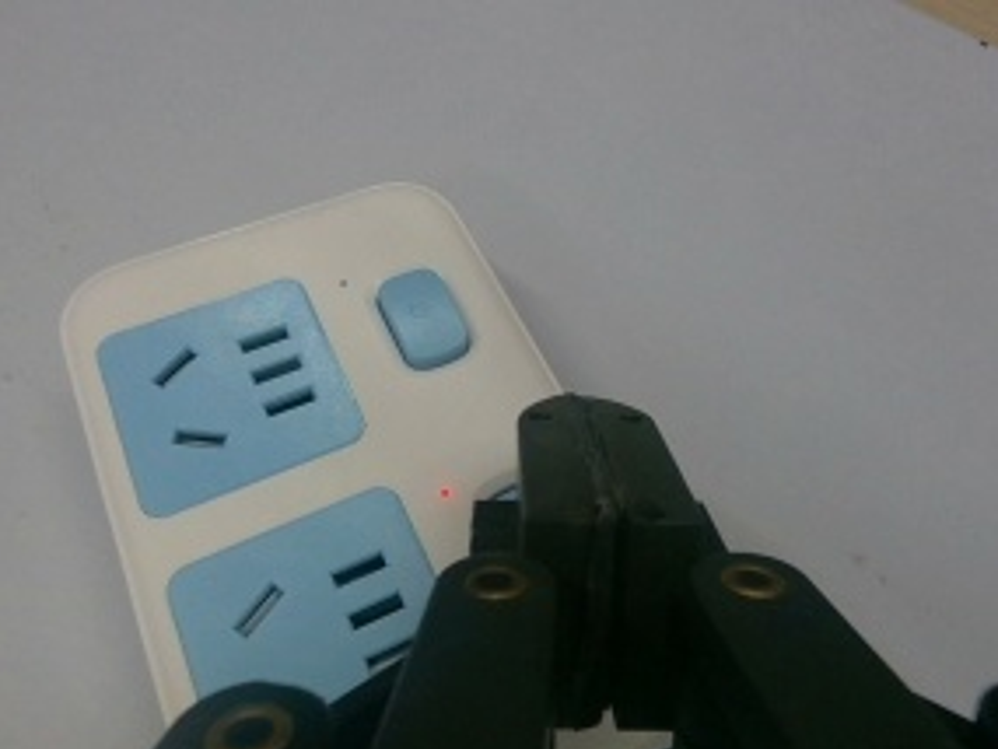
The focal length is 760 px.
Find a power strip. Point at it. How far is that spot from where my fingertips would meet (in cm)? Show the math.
Where the fingertips would meet: at (570, 463), depth ≈ 11.2 cm
Power strip: at (306, 365), depth ≈ 12.1 cm
Forward = object depth - fingertip depth = 12.1 - 11.2 = 0.9 cm
Right of the fingertips ≈ -4.1 cm
Down from the fingertips ≈ -1.5 cm
Total distance = √(forward² + right² + down²) = √(0.9² + (-4.1)² + (-1.5)²) = 4.5 cm
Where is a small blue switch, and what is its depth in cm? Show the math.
Position in the image: (414, 302)
Edge pixels: (392, 334), (455, 303)
Span in the image = √((455 - 392)² + (334 - 303)²) = 70 px
True span ≈ 1.2 cm
Depth = focal length · true span / span in the image = 760 · 1.2 / 70 = 13.0 cm
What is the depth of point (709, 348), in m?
0.164
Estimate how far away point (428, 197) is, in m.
0.140
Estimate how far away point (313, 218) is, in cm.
13.6
